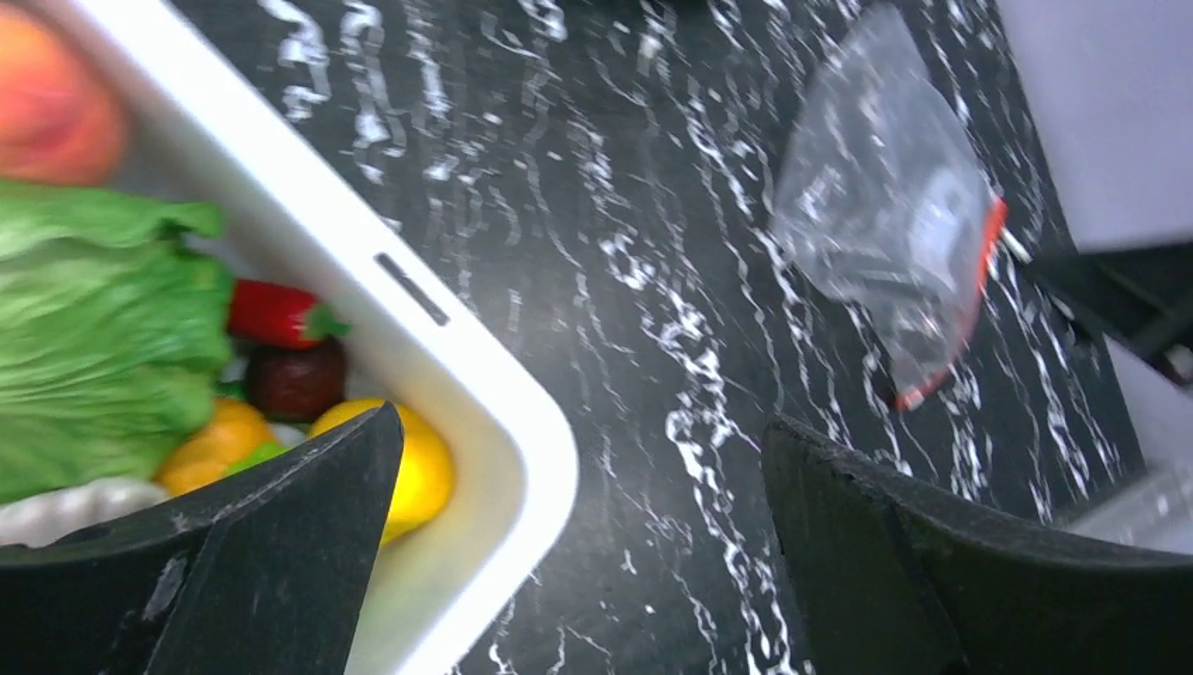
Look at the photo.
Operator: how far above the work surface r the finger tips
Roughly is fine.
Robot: 24 cm
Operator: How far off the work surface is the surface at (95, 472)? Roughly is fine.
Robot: 10 cm
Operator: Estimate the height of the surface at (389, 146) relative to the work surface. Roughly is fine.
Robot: 0 cm
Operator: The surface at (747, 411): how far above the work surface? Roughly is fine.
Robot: 0 cm
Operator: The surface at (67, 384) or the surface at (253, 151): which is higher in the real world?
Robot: The surface at (253, 151)
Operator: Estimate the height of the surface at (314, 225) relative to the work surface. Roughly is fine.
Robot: 15 cm
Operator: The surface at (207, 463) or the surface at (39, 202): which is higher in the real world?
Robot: The surface at (39, 202)
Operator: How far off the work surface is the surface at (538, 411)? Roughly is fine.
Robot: 15 cm
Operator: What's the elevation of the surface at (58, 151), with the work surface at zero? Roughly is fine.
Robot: 10 cm
